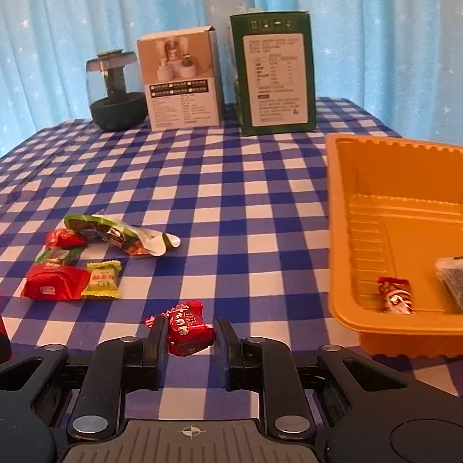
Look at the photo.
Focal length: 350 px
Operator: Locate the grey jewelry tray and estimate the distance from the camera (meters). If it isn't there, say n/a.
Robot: n/a
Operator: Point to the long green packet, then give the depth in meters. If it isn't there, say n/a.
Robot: (123, 235), 0.32m
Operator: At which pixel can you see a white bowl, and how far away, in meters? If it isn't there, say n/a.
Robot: n/a
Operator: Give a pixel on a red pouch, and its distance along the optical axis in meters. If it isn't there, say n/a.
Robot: (51, 285), 0.28m
